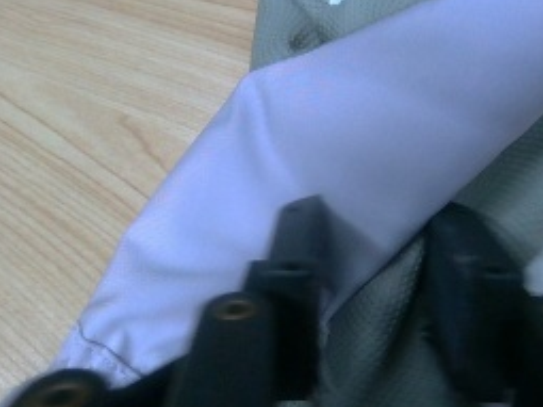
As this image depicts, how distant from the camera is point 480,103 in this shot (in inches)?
3.01

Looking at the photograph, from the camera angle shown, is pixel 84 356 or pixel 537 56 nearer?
pixel 537 56

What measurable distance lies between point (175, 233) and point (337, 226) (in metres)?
0.034

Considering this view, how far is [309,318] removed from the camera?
0.239 ft

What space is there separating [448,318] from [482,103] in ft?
0.125

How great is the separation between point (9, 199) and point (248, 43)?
0.093 m

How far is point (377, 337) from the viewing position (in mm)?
90

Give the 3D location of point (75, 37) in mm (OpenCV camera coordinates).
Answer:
(-71, -61, 182)

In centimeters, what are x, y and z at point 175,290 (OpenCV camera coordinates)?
(-1.9, 1.8, 9.9)

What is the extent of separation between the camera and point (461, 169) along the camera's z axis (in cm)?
8.4

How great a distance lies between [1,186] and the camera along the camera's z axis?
0.537ft

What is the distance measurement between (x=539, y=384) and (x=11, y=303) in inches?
5.63

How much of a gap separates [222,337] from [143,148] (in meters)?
0.104

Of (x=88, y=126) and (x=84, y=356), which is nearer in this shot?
(x=84, y=356)

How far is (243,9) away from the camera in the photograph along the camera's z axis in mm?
168

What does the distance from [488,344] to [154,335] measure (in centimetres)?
6.5

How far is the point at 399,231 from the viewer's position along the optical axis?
9.1cm

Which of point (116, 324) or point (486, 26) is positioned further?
point (116, 324)

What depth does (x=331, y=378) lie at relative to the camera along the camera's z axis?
0.292 ft

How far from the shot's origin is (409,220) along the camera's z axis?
0.090 m

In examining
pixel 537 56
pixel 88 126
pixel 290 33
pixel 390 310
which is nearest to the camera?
pixel 537 56

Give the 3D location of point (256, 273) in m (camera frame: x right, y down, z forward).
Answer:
(-0.002, 0.011, 0.076)

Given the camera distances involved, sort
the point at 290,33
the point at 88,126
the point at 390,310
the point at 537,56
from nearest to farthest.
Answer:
the point at 537,56, the point at 390,310, the point at 290,33, the point at 88,126
